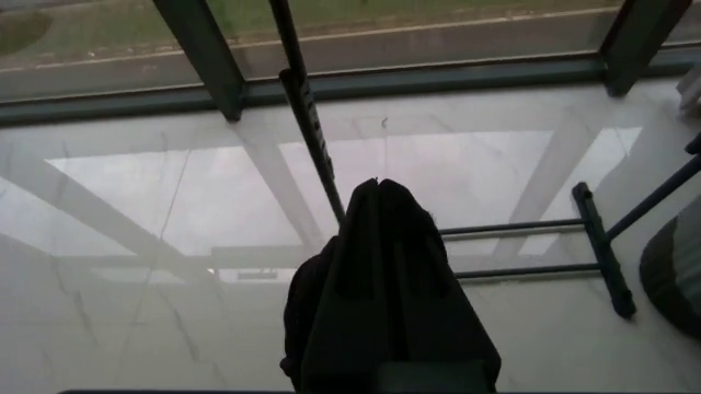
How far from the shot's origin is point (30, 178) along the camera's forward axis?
56.94 inches

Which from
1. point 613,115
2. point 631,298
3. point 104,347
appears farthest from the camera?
point 613,115

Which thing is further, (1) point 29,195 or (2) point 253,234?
(1) point 29,195

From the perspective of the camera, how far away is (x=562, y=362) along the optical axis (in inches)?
36.09

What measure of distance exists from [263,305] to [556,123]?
1.194 m

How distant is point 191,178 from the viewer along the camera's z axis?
134.6cm

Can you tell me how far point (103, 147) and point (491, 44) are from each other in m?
1.609

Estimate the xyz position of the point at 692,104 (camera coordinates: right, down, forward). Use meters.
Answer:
(1.175, -0.315, 1.195)

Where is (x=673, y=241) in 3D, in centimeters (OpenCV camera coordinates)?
(80.7, 10.9, 86.8)

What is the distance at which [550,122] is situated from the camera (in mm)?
1281

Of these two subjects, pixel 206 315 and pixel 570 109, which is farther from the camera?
pixel 570 109

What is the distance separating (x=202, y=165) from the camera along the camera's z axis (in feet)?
4.495

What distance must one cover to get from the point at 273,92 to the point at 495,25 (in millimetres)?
872

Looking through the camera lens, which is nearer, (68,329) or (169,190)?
(68,329)

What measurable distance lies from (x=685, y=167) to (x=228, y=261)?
3.917 feet

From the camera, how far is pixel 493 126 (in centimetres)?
130.3

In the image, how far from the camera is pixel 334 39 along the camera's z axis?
4.369 ft

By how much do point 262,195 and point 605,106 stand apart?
1.289 meters

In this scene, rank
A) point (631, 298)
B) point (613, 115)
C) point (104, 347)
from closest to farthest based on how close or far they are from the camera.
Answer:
point (631, 298) → point (104, 347) → point (613, 115)

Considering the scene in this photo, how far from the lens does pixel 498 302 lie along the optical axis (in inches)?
39.66

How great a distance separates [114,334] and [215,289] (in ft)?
1.083

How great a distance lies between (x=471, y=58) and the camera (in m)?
1.375

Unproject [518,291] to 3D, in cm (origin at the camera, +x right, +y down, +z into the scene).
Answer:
(49.3, 27.1, 101.4)
